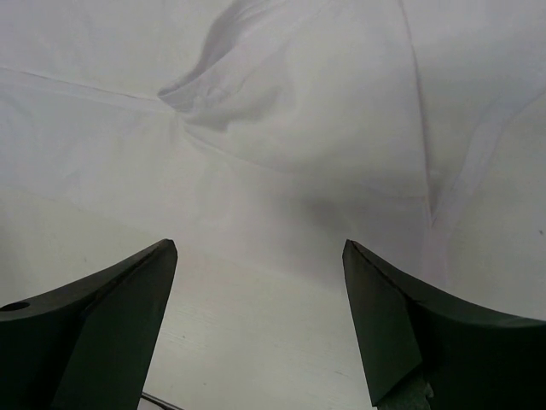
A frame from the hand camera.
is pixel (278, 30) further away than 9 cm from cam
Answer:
Yep.
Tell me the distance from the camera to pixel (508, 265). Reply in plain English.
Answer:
The depth of pixel (508, 265) is 21 cm.
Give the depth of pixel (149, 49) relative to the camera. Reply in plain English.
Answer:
The camera's distance to pixel (149, 49) comes out to 25 cm.
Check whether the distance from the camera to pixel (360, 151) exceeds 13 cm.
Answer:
Yep.
